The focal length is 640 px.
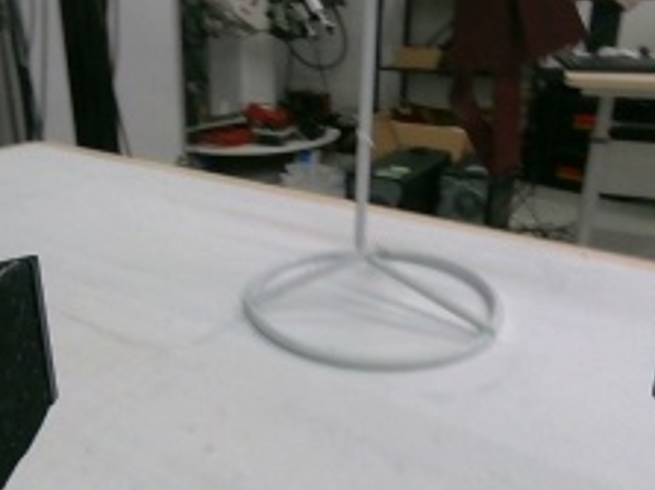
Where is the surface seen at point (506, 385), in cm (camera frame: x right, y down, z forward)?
(7.8, 6.2, 28.3)

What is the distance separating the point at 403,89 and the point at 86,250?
9.925ft

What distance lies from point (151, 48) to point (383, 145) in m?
0.979

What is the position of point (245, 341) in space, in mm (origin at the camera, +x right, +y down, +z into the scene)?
(-41, 47, 310)

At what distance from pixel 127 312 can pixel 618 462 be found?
23.7 centimetres

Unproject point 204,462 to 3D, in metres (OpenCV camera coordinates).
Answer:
(-0.045, 0.079, 0.229)

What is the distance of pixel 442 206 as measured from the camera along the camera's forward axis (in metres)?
1.814

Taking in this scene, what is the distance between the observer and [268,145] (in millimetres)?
2931

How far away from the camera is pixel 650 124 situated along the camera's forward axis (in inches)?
78.33

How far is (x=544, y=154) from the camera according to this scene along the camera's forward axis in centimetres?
265.6

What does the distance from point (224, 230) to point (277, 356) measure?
0.564 ft

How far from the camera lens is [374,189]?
1.683 m

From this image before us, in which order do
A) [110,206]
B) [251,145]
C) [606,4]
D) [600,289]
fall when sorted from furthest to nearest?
[251,145]
[606,4]
[110,206]
[600,289]

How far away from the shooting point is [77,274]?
1.238 feet

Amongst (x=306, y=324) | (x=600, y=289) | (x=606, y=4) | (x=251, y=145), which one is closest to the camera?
(x=306, y=324)

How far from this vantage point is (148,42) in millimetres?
2445

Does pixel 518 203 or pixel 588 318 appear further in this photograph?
pixel 518 203

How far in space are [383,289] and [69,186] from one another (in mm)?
335

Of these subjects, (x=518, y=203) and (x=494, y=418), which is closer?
(x=494, y=418)

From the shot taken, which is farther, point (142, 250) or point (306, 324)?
point (142, 250)

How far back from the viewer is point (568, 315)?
345mm

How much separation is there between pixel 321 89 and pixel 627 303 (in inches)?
123.61

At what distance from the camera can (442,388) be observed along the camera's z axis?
0.279 metres
